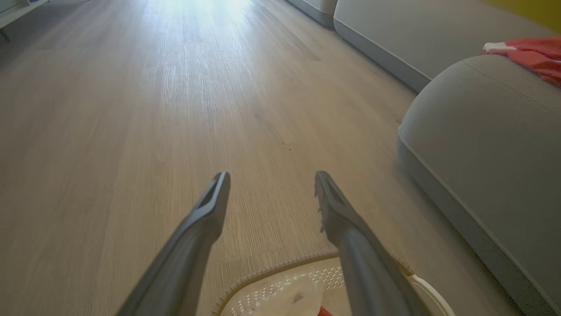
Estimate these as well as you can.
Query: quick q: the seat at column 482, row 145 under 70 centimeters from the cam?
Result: yes
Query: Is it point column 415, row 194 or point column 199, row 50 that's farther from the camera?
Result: The farther one is point column 199, row 50.
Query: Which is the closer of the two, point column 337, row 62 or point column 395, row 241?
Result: Point column 395, row 241 is closest.
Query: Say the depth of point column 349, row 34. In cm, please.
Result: I'd estimate 132.5 centimeters.
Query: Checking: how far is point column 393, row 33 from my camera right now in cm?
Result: Somewhere near 101.4 centimeters.
